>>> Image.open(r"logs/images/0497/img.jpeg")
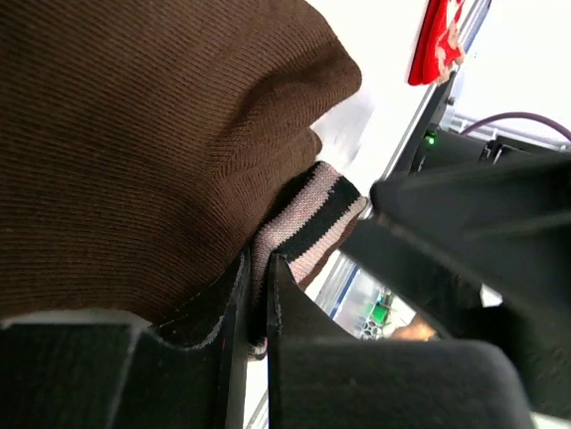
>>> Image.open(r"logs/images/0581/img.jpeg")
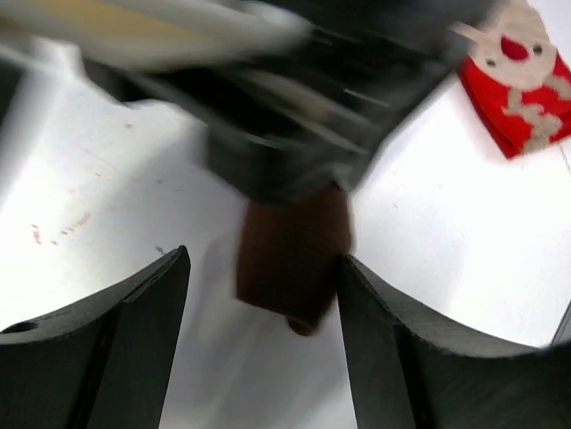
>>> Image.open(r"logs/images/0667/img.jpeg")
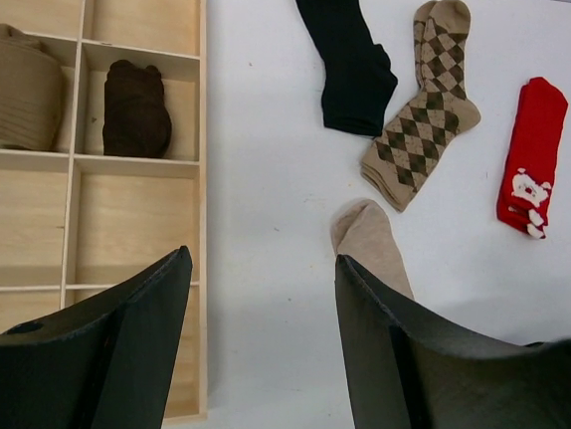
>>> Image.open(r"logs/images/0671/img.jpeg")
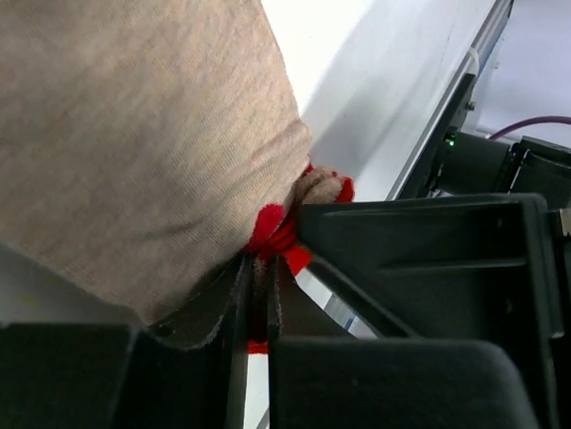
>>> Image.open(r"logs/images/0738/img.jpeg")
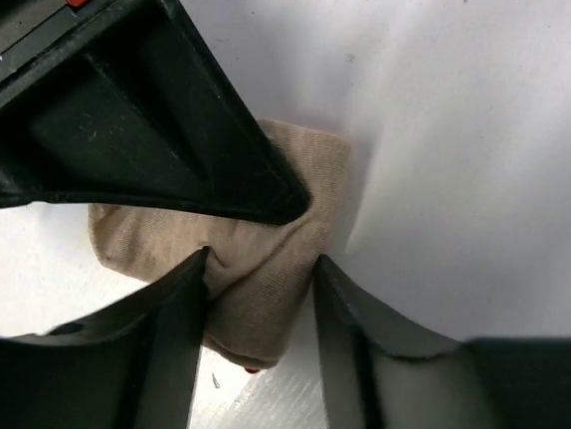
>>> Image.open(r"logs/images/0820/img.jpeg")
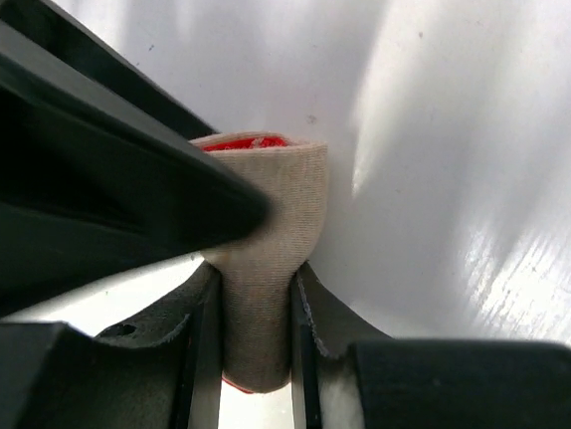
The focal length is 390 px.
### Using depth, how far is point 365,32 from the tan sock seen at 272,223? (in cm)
7.4

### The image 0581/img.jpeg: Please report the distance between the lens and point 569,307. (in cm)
21.7

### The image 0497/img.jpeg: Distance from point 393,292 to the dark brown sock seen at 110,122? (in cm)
15.6

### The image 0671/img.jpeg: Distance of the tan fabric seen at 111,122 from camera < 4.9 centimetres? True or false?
False

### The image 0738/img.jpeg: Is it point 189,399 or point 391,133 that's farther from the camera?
point 391,133

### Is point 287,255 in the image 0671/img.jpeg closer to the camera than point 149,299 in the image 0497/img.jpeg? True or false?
False

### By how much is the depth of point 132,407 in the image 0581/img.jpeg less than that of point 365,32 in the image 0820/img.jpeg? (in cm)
3.7

